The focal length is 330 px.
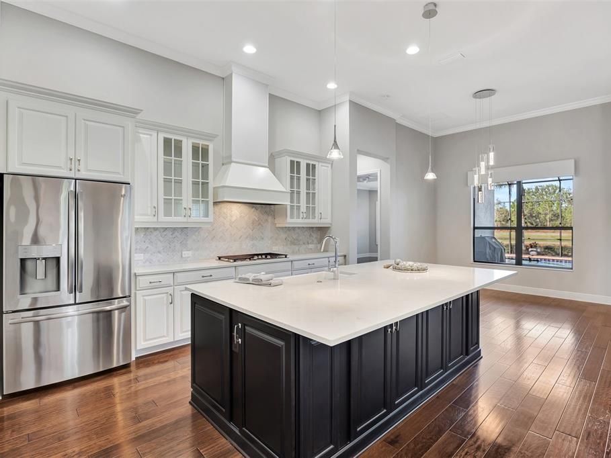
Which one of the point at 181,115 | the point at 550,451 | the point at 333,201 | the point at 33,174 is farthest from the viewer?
the point at 333,201

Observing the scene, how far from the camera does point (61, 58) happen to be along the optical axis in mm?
3329

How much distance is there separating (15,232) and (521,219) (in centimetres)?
743

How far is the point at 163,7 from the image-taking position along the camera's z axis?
3145mm

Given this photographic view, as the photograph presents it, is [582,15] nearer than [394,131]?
Yes

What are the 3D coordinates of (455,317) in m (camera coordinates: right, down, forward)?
(1.33, 0.79, 2.87)

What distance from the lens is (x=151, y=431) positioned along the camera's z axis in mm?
2195

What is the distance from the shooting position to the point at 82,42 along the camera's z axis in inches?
136

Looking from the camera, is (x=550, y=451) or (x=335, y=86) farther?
(x=335, y=86)

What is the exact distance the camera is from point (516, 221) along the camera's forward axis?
20.8 ft

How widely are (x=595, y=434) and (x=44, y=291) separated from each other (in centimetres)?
418

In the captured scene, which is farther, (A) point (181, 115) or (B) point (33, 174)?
(A) point (181, 115)

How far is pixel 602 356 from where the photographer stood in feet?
10.6

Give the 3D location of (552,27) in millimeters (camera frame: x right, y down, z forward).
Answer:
(2553, -2088, 3311)

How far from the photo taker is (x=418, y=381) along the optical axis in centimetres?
241

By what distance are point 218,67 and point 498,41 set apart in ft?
11.0

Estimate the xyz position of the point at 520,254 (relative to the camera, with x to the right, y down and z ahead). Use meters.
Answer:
(4.22, 0.49, 6.29)

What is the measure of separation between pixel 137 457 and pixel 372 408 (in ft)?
4.62

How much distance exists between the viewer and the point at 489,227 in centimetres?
673

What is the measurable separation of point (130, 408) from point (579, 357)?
13.5ft

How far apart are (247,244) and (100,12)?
9.94 ft

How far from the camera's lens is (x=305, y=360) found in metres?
1.66

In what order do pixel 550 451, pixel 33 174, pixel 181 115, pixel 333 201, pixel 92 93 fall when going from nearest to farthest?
pixel 550 451
pixel 33 174
pixel 92 93
pixel 181 115
pixel 333 201
